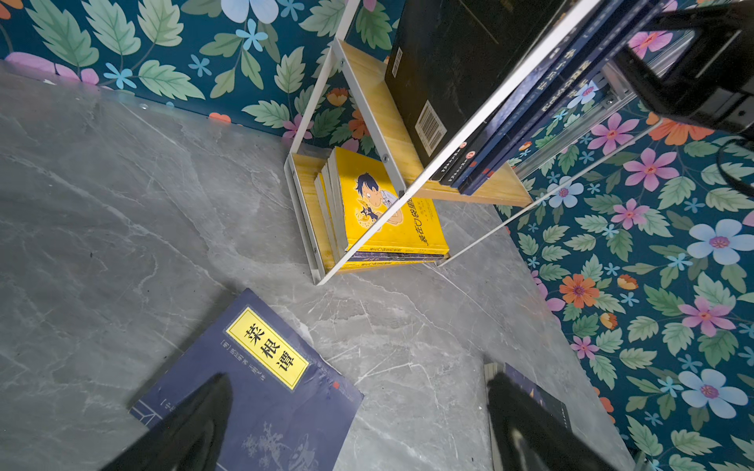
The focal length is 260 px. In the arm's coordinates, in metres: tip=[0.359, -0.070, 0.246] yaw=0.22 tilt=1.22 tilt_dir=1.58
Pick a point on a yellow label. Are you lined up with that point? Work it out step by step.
Yellow label: pixel (249, 329)
Going straight down, the gripper lands at: (233, 445)
Error right in the image ≈ -0.014 m, after correcting for the viewing angle (in raw pixels, the point is right of the landing spot)
Error up in the image ≈ 0.091 m
Image right, in the arm's axes = (cos(yaw), sin(yaw)) = (cos(0.22), sin(0.22)) = (0.976, 0.218)
Image up, in the arm's axes = (-sin(yaw), cos(yaw)) = (-0.218, 0.976)
Move = error right × image right + error up × image up = -0.014 × (0.976, 0.218) + 0.091 × (-0.218, 0.976) = (-0.034, 0.086) m
Target = tip + move = (0.359, -0.070) + (-0.034, 0.086) = (0.325, 0.016) m
Distance to move = √((-0.034)² + 0.086²) = 0.092 m
Lined up (within 0.02 m)? 0.092 ≥ 0.02, so no
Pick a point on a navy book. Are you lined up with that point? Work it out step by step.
Navy book: pixel (297, 403)
Going straight down, the gripper lands at: (233, 445)
Error right in the image ≈ 0.053 m
Error up in the image ≈ 0.034 m
Image right, in the arm's axes = (cos(yaw), sin(yaw)) = (cos(0.22), sin(0.22)) = (0.976, 0.218)
Image up, in the arm's axes = (-sin(yaw), cos(yaw)) = (-0.218, 0.976)
Move = error right × image right + error up × image up = 0.053 × (0.976, 0.218) + 0.034 × (-0.218, 0.976) = (0.044, 0.045) m
Target = tip + move = (0.359, -0.070) + (0.044, 0.045) = (0.403, -0.025) m
Distance to move = √(0.044² + 0.045²) = 0.063 m
Lined up (within 0.02 m)? 0.063 ≥ 0.02, so no
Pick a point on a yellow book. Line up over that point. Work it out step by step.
Yellow book: pixel (409, 232)
Going straight down, the gripper lands at: (233, 445)
Error right in the image ≈ 0.175 m
Error up in the image ≈ 0.252 m
Image right, in the arm's axes = (cos(yaw), sin(yaw)) = (cos(0.22), sin(0.22)) = (0.976, 0.218)
Image up, in the arm's axes = (-sin(yaw), cos(yaw)) = (-0.218, 0.976)
Move = error right × image right + error up × image up = 0.175 × (0.976, 0.218) + 0.252 × (-0.218, 0.976) = (0.116, 0.284) m
Target = tip + move = (0.359, -0.070) + (0.116, 0.284) = (0.475, 0.214) m
Distance to move = √(0.116² + 0.284²) = 0.307 m
Lined up before the move (within 0.02 m)? 0.307 ≥ 0.02, so no
